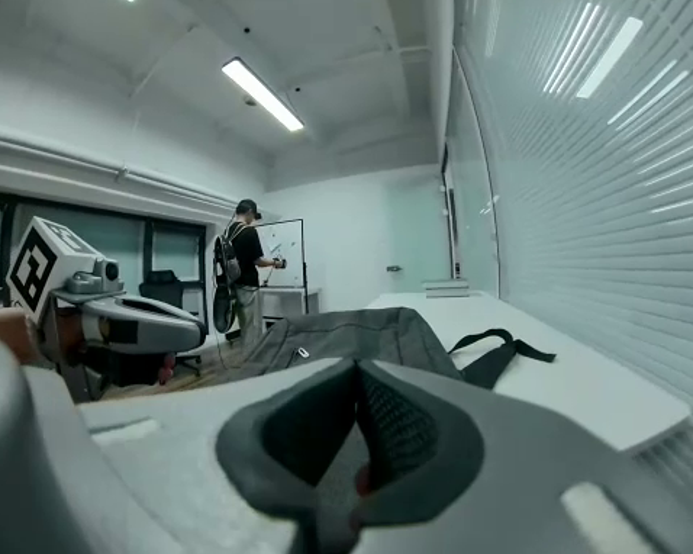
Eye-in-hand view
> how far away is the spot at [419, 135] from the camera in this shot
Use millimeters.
2960 millimeters.
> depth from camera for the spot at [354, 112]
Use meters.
3.001 meters.
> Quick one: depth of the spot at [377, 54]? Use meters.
1.719 meters.
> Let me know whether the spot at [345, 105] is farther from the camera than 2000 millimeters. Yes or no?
Yes.
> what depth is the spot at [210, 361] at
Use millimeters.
2456 millimeters.
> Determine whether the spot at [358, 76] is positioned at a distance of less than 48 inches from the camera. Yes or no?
No.
